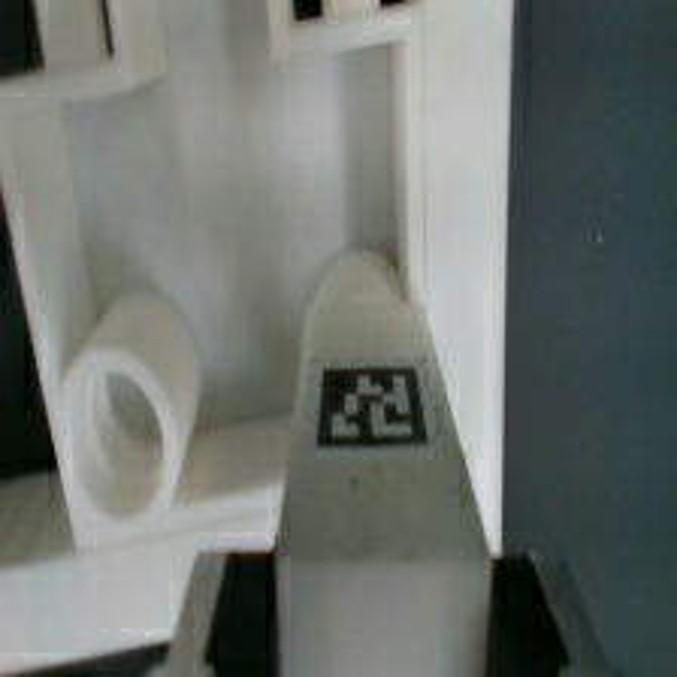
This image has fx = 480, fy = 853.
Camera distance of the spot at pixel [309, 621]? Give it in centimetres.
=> 6.8 centimetres
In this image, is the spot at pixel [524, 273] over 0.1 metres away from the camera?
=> yep
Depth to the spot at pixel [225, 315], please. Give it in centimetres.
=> 15.3 centimetres
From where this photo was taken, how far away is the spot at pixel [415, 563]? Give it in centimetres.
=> 6.6 centimetres
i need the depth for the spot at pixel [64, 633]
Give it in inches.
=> 5.6 inches
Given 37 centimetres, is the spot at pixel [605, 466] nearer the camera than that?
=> yep
